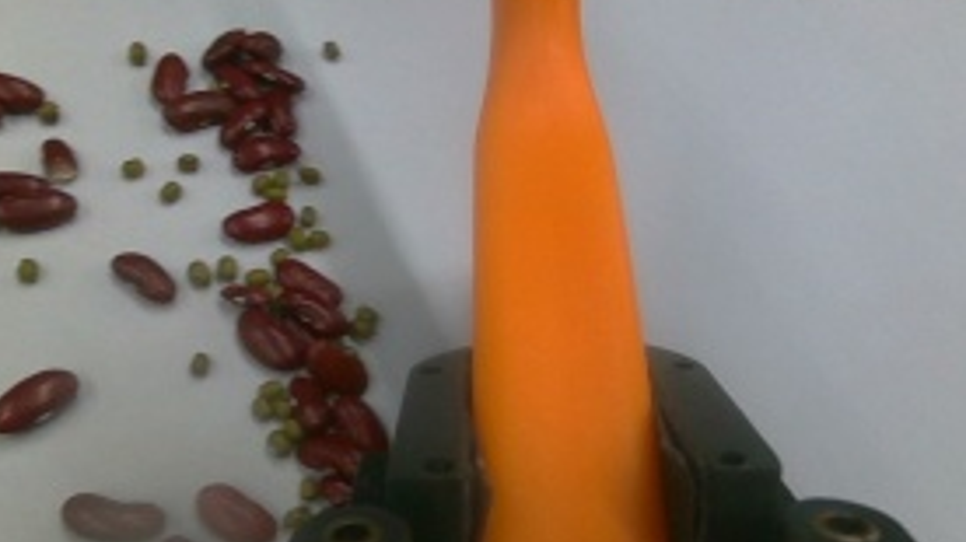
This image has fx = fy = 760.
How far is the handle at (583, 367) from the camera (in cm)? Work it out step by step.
True size: about 2.0 cm
Edge pixels: (474, 367), (645, 367)
Size in the image = 645 - 474 = 171 px
Depth = focal length * true size / size in the image = 760 * 2.0 / 171 = 8.9 cm
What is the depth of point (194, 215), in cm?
17.2
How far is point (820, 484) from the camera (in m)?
0.176
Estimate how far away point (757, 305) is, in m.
0.199
